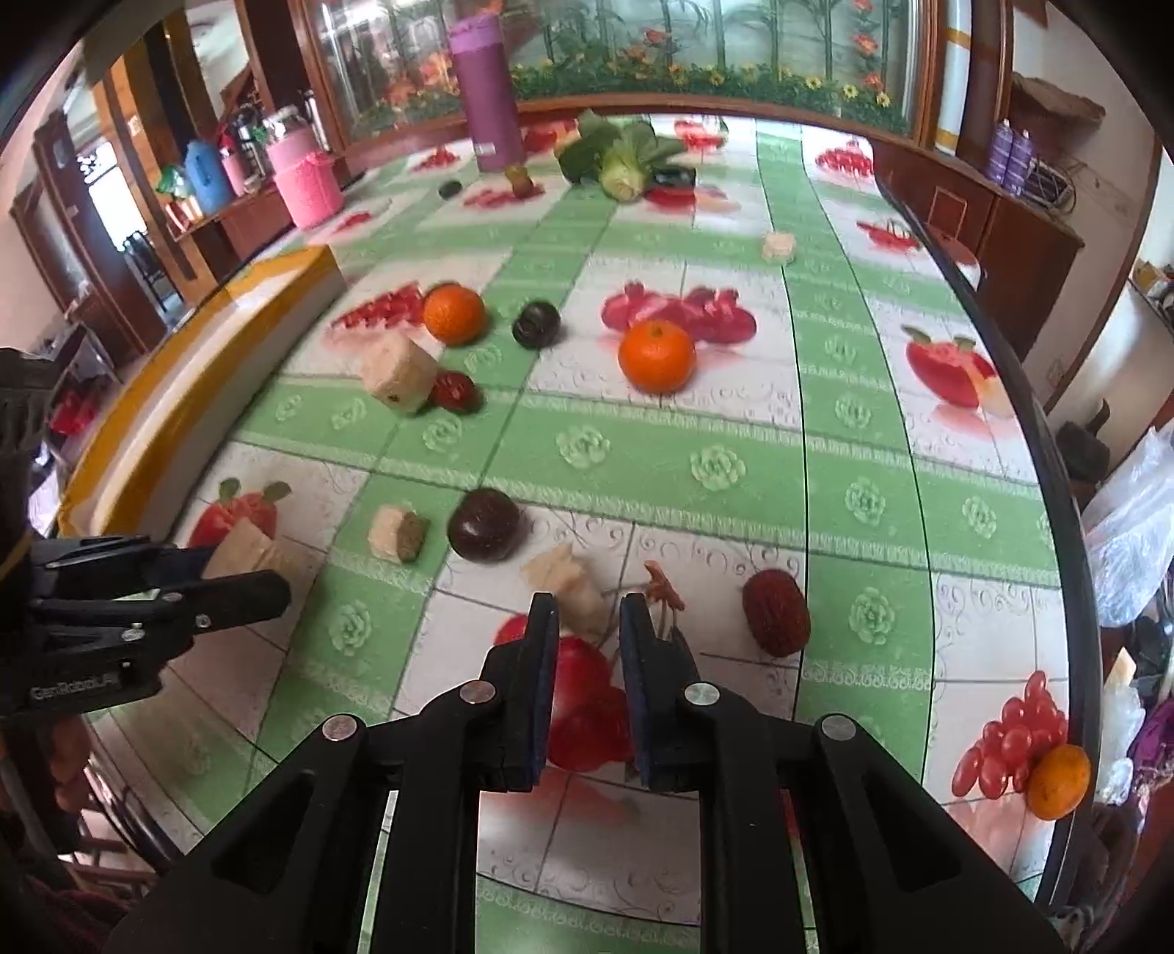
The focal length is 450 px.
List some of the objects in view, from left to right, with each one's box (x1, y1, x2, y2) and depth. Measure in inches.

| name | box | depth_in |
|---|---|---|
| beige root chunk | [201, 518, 296, 586] | 5.3 |
| pink container | [274, 151, 344, 230] | 16.0 |
| beige root chunk | [360, 330, 439, 414] | 7.3 |
| beige root chunk | [368, 505, 429, 564] | 6.1 |
| dark round fruit | [447, 488, 522, 562] | 6.0 |
| dark round fruit | [512, 300, 561, 350] | 8.5 |
| beige root chunk | [522, 543, 610, 633] | 5.8 |
| green leafy vegetable | [559, 110, 686, 203] | 12.6 |
| beige root chunk | [762, 233, 796, 263] | 9.9 |

